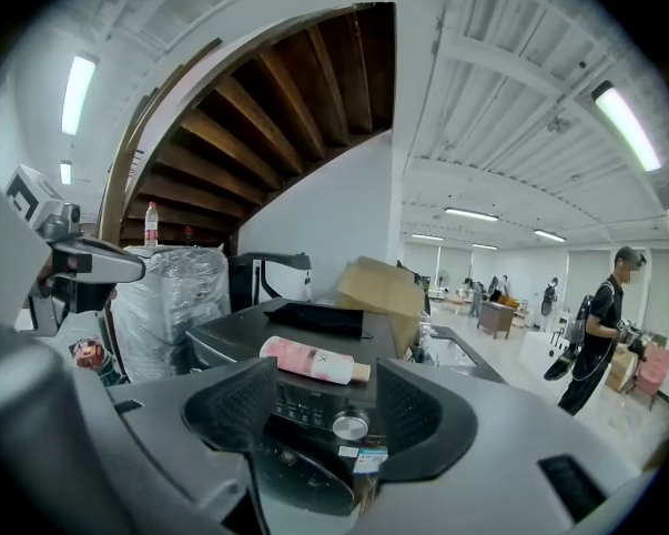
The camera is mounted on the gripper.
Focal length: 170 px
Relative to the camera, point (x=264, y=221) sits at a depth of 1.78 metres.
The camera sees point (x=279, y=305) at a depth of 0.74 metres.
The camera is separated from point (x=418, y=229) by 4.35 metres.
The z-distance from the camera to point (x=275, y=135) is 1.05 metres.
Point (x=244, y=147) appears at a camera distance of 1.03 metres.
